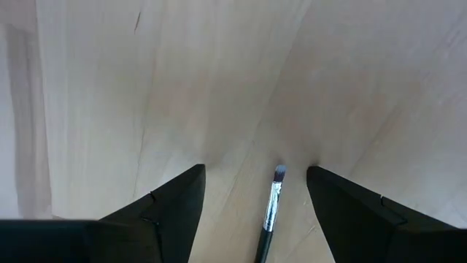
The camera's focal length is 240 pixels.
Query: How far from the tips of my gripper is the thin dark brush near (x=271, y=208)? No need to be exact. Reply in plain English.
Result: I estimate 2cm.
